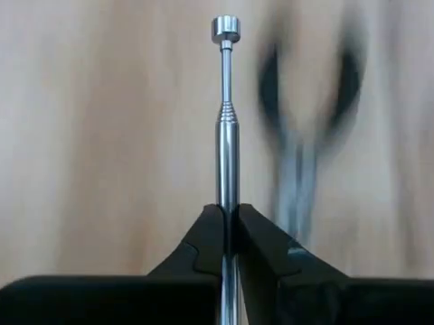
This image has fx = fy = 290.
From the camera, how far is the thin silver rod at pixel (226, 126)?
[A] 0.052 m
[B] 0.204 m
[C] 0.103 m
C
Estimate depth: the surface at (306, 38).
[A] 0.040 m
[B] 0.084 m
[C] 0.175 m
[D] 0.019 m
C
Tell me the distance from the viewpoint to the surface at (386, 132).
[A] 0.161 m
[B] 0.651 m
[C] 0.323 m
A
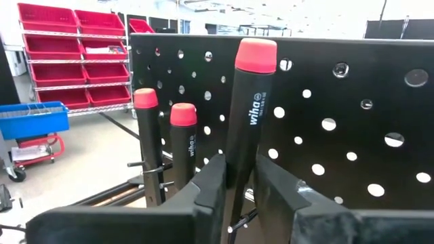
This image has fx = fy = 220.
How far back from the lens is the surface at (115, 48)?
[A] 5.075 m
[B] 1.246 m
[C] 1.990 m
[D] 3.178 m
D
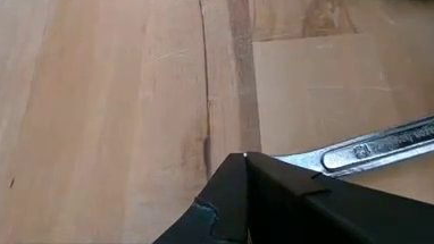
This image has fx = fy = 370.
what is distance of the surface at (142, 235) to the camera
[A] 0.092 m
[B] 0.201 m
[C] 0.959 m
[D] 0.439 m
A
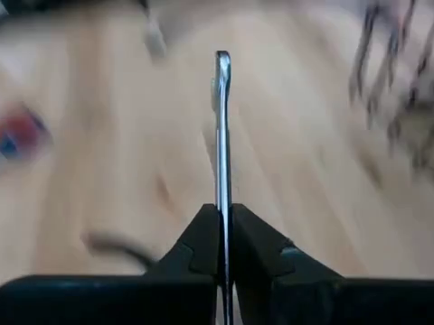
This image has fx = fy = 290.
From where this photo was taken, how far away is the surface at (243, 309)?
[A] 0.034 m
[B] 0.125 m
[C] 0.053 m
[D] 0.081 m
D
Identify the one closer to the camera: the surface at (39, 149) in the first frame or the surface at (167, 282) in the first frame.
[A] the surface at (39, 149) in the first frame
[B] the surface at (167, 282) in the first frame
B
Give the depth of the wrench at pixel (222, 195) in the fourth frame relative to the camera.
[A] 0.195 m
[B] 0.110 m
B
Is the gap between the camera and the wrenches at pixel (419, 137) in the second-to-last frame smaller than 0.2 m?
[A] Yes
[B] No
A
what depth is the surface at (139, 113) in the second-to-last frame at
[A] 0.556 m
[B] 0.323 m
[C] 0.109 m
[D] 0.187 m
C
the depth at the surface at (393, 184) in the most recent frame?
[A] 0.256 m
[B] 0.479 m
A
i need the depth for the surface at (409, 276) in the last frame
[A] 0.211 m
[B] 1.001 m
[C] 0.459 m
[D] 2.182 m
A
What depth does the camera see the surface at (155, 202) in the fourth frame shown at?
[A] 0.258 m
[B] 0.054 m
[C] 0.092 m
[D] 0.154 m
A
